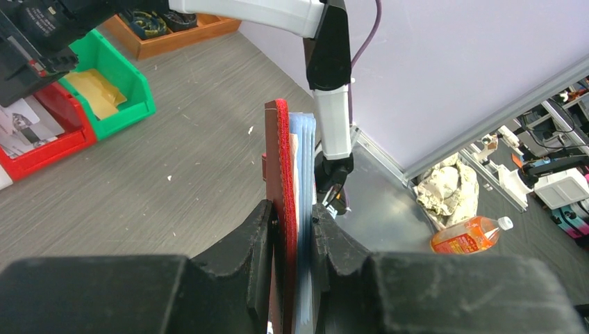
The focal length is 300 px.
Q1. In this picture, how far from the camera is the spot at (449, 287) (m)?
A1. It's about 0.032 m away.

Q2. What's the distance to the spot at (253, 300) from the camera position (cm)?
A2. About 6.3 cm.

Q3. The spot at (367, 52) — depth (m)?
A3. About 0.794 m from the camera.

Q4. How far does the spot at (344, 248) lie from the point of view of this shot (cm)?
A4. The depth is 8.5 cm.

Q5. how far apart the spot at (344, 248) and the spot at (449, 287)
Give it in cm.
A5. They're about 5.4 cm apart.

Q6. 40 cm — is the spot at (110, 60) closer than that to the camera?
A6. no

